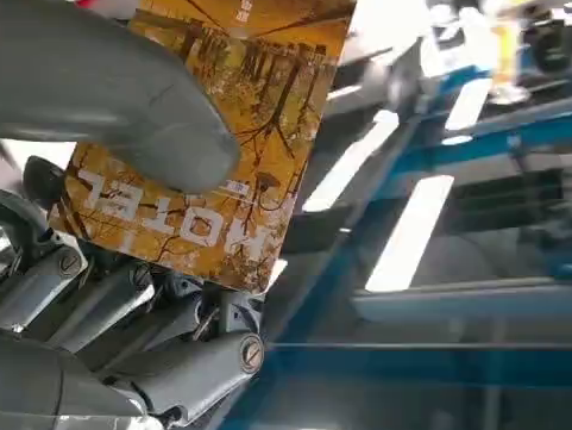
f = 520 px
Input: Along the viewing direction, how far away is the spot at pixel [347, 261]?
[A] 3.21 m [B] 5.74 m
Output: [A] 3.21 m
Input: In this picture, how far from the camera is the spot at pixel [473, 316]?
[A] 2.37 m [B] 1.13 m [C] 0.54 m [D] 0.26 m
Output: [A] 2.37 m
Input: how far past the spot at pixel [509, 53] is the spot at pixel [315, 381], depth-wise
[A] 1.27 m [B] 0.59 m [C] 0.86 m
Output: [B] 0.59 m
